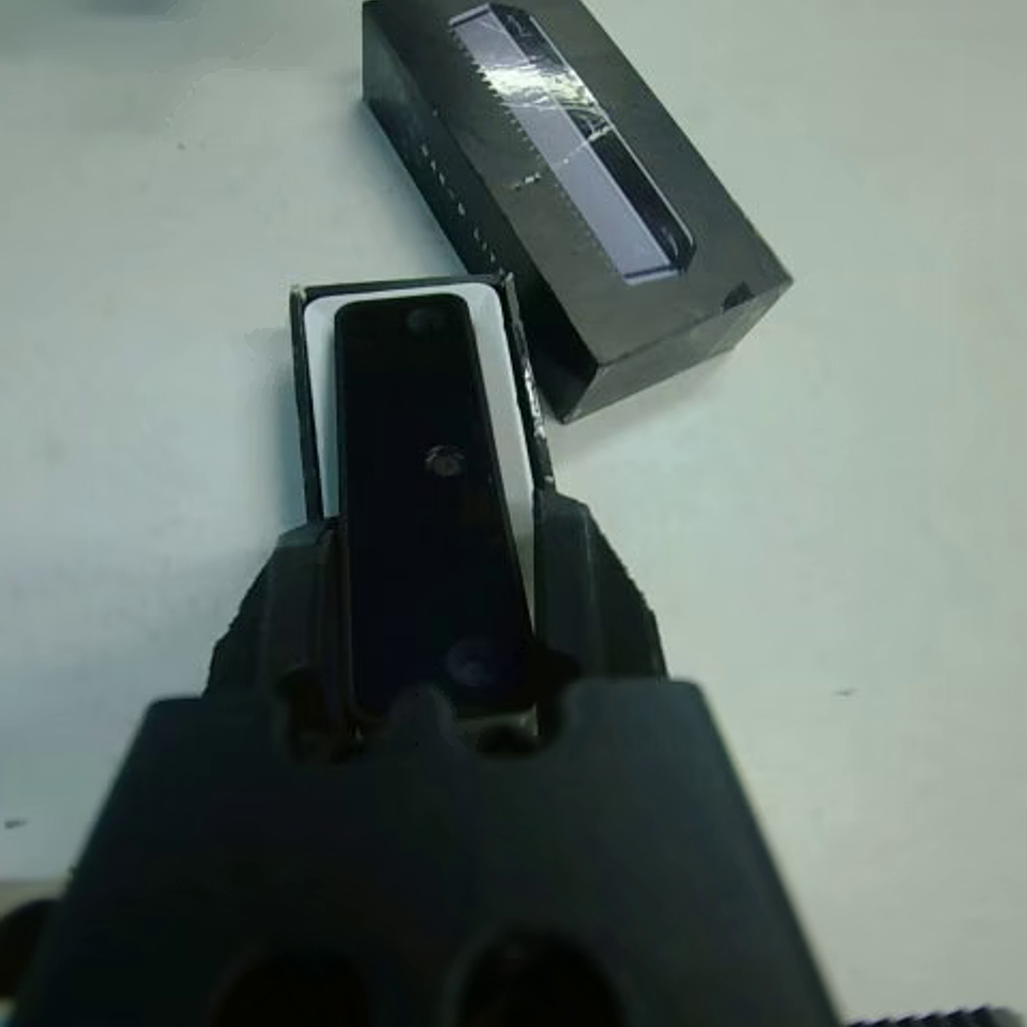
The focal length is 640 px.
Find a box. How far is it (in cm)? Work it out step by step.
Location: (560, 181)
Edge pixels: (448, 236), (662, 105)
Apparent size = sqrt((662 - 448)^2 + (236 - 105)^2) = 251 px
Physical size: about 5.6 cm
Depth = focal length * physical size / apparent size = 640 * 5.6 / 251 = 14.3 cm
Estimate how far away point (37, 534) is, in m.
0.133
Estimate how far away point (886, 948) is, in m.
0.125
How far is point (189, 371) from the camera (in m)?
0.146
